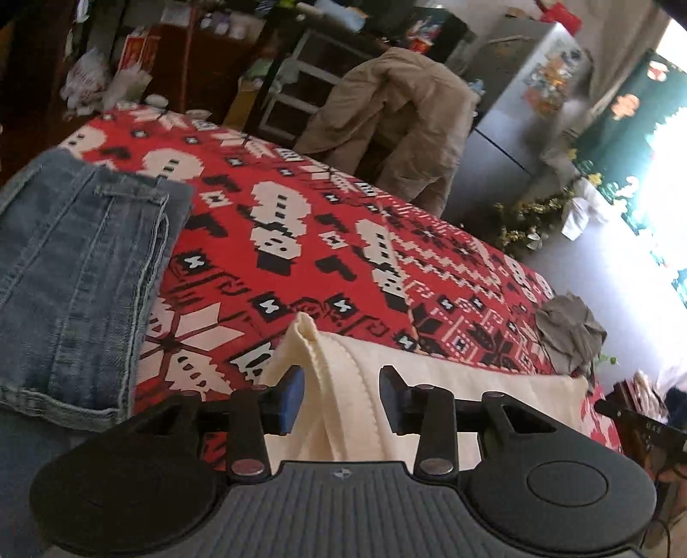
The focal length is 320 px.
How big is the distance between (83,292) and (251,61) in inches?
61.70

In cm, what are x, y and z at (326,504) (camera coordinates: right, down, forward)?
(-0.3, 3.7, 4.9)

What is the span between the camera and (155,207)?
0.196 m

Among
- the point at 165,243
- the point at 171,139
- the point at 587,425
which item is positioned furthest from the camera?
the point at 587,425

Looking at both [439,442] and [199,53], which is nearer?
[439,442]

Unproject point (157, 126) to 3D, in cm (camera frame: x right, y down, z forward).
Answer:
(-23.8, -22.2, 31.5)

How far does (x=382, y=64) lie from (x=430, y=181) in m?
0.444

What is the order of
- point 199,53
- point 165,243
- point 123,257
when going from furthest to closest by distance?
point 199,53 → point 165,243 → point 123,257

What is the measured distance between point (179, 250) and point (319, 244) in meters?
0.142

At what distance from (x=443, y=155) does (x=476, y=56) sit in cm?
122.2

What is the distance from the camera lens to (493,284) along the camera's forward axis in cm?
49.2

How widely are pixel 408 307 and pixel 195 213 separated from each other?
0.755 feet

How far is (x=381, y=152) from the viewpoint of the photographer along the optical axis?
3.577ft

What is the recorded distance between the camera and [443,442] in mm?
68

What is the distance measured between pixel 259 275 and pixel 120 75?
5.537 feet

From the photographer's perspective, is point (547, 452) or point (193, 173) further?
point (193, 173)

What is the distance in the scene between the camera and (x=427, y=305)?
0.352 metres

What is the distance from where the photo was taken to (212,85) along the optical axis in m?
1.193

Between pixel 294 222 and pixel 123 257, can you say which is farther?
pixel 294 222

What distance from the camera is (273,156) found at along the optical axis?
1.300ft

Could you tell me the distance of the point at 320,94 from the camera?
149.1 centimetres

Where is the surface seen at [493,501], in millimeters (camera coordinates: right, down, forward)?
(28, 38, 46)

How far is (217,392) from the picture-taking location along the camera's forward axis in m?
0.178
